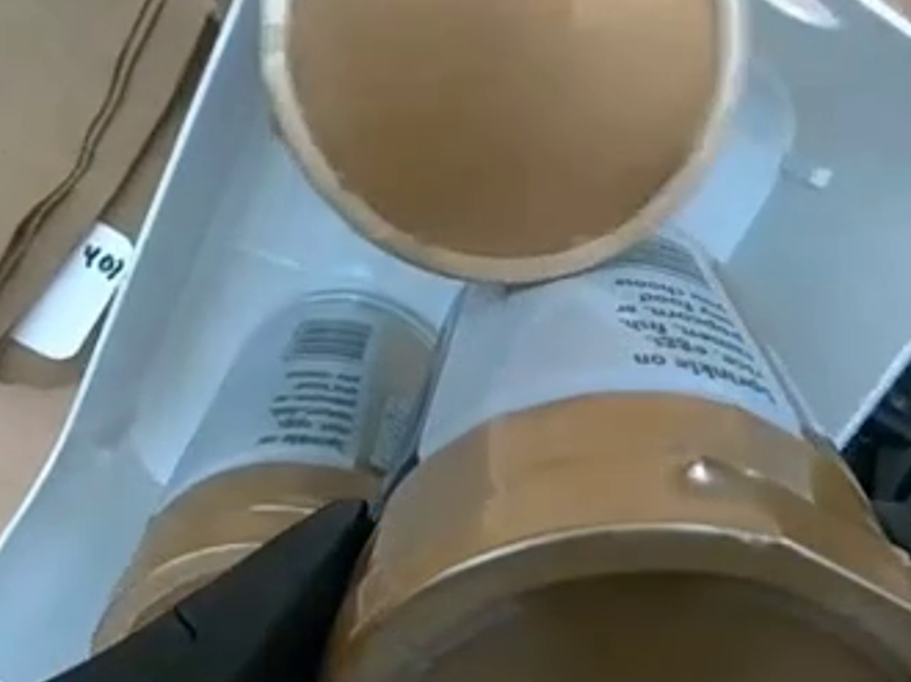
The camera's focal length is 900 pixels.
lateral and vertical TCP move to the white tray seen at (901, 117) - Right 6cm, then up 4cm
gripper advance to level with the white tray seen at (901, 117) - 8cm
